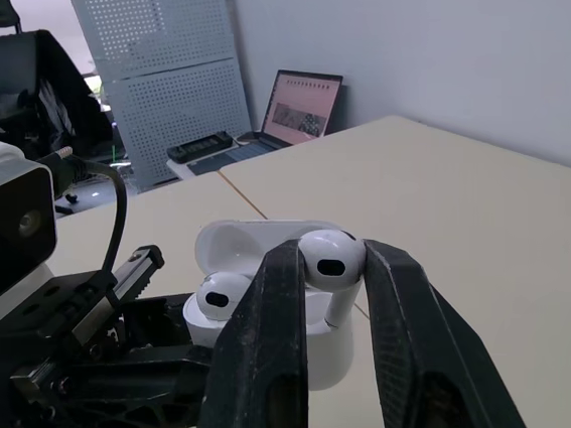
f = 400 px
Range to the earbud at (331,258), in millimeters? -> 95 mm or so.
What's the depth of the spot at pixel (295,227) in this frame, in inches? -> About 4.5 in from the camera.
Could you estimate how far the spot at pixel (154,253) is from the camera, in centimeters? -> The camera is 18.5 cm from the spot at pixel (154,253).
